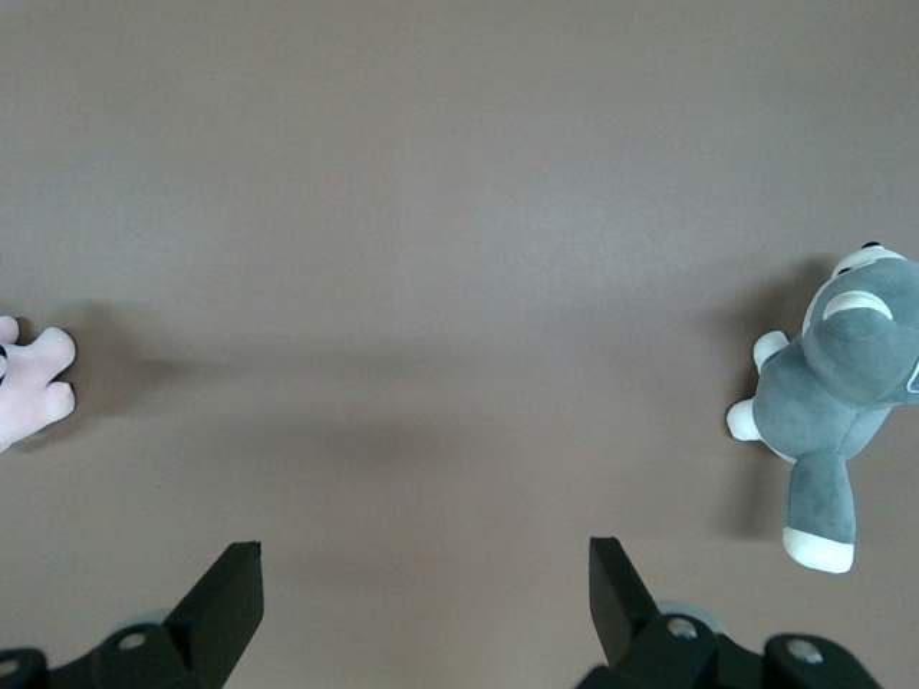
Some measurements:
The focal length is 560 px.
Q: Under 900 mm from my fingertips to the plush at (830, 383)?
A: yes
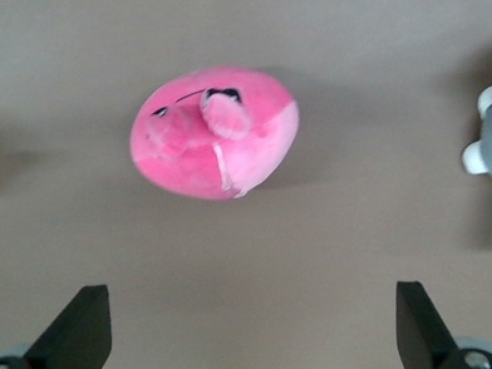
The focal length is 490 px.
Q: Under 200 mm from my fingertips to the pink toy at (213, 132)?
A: no
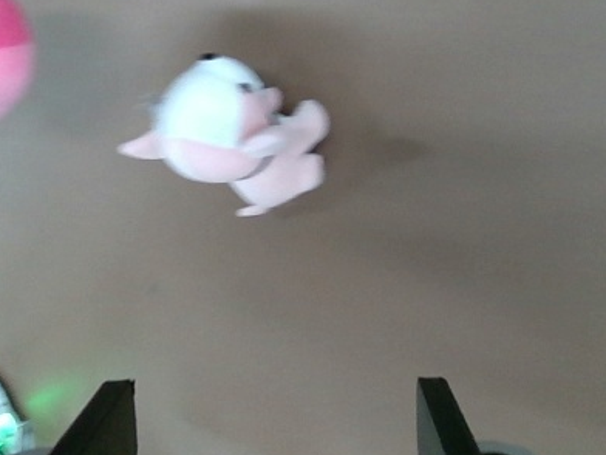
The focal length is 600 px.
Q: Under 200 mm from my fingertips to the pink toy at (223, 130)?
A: no
